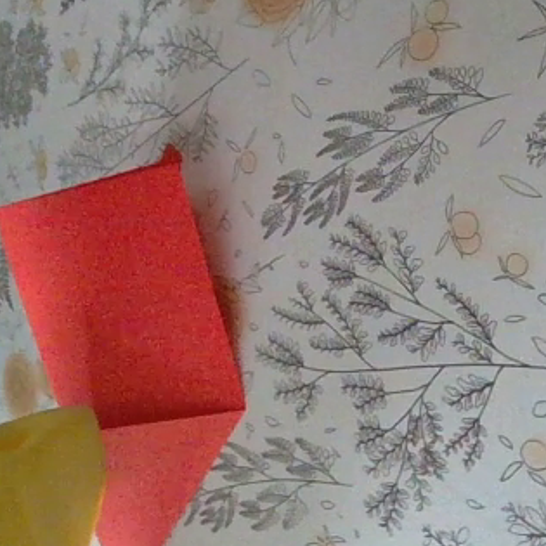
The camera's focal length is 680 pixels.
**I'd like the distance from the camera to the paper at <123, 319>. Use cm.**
27.5 cm

